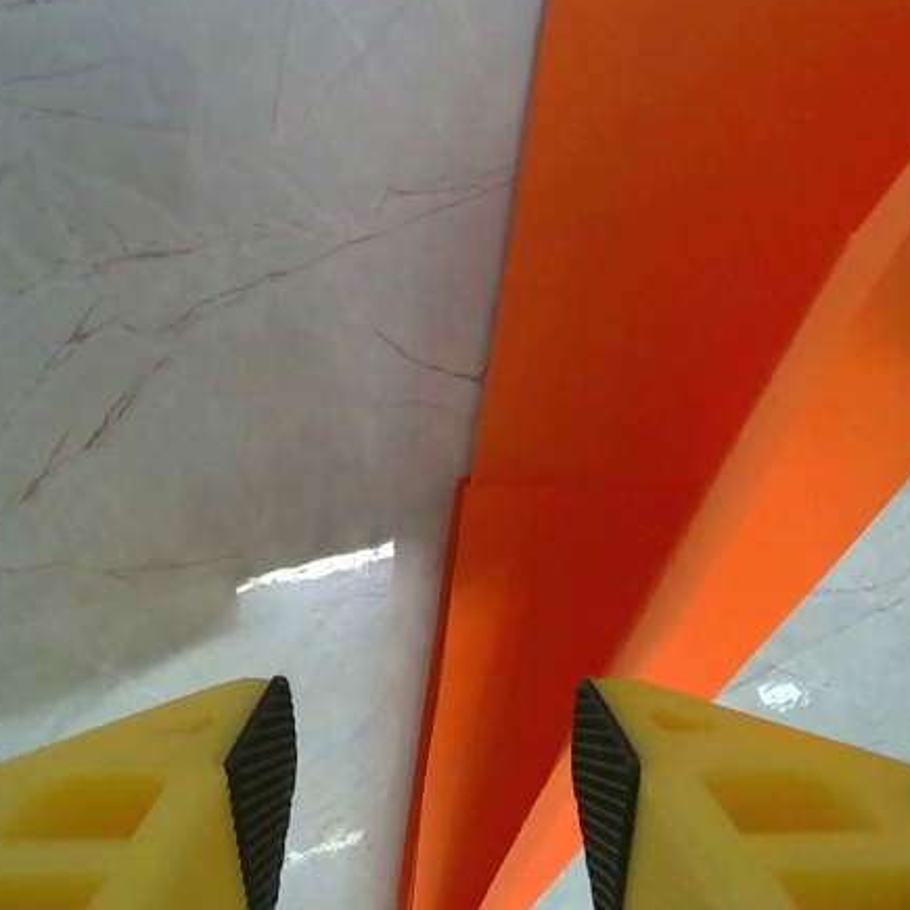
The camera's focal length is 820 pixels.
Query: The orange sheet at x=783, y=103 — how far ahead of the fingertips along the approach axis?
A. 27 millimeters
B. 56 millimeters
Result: B
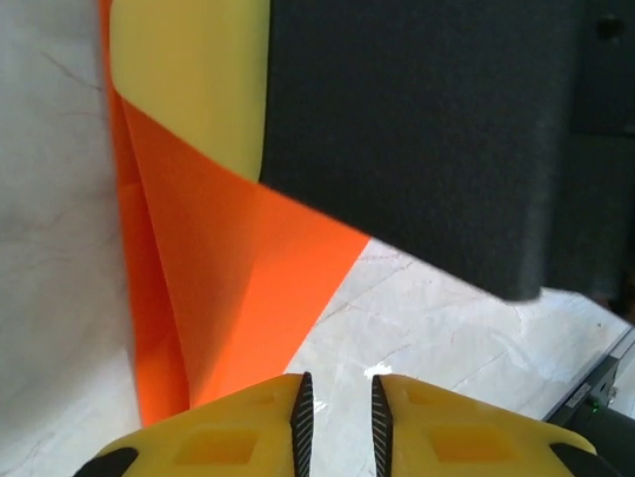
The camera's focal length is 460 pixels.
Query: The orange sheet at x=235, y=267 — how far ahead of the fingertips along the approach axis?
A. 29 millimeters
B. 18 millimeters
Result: A
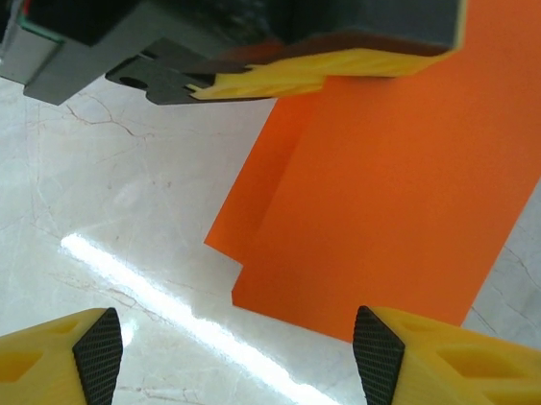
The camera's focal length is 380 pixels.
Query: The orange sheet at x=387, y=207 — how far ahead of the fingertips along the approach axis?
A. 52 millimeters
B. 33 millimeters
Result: A
